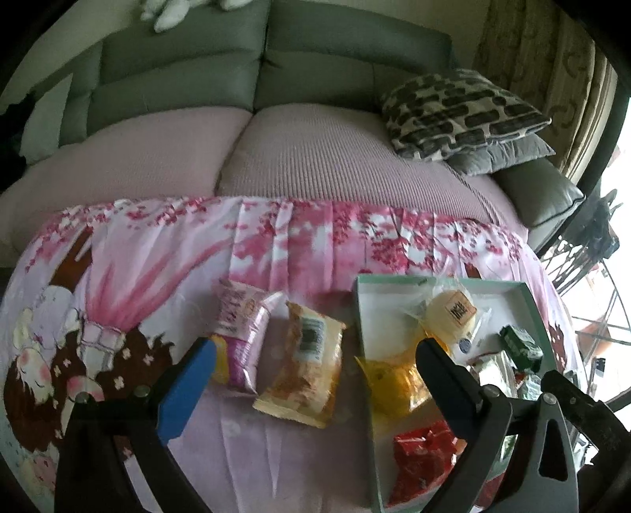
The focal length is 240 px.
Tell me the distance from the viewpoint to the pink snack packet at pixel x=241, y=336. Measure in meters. 0.181 meters from the camera.
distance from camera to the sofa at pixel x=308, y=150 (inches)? 17.4 inches from the camera.
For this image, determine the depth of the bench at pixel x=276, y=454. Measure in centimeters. It's roughly 15.6 centimeters from the lens.
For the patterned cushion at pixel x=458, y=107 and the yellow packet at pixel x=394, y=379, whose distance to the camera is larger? Looks like the patterned cushion.
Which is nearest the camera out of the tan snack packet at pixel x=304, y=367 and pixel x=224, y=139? That's the tan snack packet at pixel x=304, y=367.
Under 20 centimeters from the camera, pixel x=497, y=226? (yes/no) no
